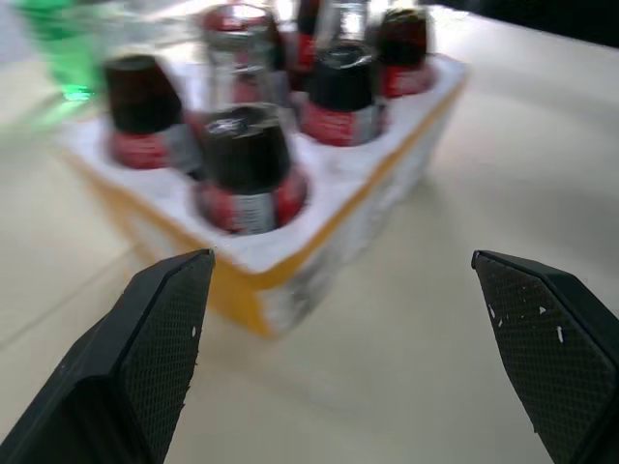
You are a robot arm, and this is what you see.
> the depth at the spot at (x=185, y=323) in mm? Reply in plain English.
I'd say 81 millimeters.
> the depth at the spot at (x=201, y=250) in mm? Reply in plain English.
I'd say 100 millimeters.
> the depth at the spot at (x=190, y=339) in mm? Reply in plain English.
I'd say 83 millimeters.
> the depth at the spot at (x=148, y=383) in mm? Reply in plain English.
I'd say 64 millimeters.
